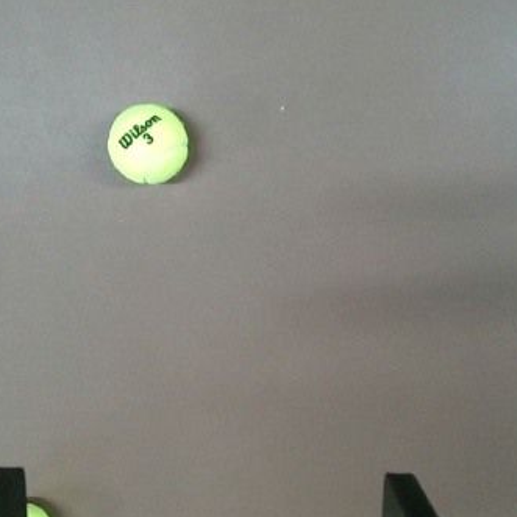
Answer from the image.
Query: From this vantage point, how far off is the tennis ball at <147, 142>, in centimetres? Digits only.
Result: 49.8
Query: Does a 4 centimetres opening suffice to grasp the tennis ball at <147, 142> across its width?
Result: no
